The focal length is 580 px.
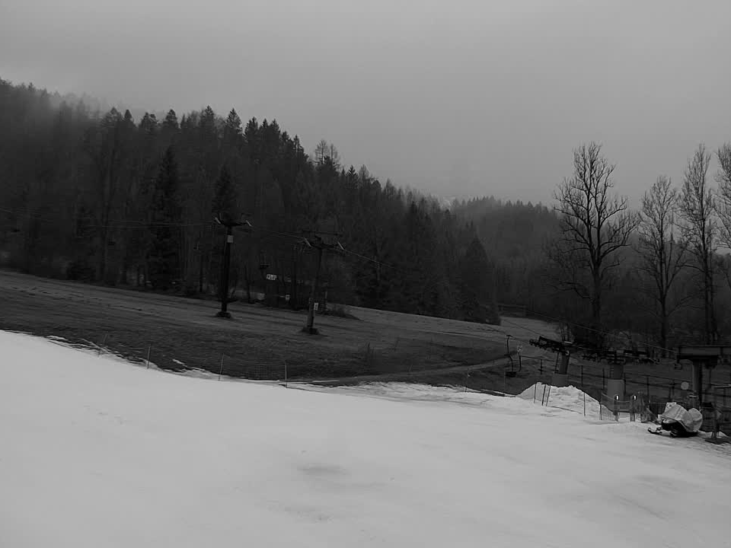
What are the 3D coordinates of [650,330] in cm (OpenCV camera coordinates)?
(2937, 586, 5717)

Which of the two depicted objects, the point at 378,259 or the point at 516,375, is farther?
the point at 378,259

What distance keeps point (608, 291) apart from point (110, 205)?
190 ft

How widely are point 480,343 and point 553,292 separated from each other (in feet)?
62.0

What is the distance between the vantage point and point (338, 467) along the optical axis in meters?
9.66

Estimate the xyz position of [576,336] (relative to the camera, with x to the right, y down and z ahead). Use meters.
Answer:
(17.75, 5.24, 47.29)

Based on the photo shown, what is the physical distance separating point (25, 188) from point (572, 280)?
66227mm

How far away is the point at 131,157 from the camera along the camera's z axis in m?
81.1

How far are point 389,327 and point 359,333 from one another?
804 centimetres

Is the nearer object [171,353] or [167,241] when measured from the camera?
[171,353]

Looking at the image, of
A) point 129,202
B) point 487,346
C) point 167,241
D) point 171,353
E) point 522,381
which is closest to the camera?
point 171,353

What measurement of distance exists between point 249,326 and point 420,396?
1745 centimetres

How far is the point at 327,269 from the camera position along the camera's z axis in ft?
198

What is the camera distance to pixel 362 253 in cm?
7898

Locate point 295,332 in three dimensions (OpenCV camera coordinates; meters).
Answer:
(-4.84, 4.10, 41.07)

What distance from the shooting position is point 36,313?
32538 mm

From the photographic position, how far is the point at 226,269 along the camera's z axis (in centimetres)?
4250

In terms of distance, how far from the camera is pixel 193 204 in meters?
72.3

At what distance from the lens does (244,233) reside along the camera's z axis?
2459 inches

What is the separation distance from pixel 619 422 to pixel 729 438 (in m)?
3.78

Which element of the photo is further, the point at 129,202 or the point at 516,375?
the point at 129,202

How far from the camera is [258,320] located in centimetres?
4454

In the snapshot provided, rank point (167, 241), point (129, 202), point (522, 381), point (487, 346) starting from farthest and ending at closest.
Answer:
point (129, 202) > point (167, 241) > point (487, 346) > point (522, 381)
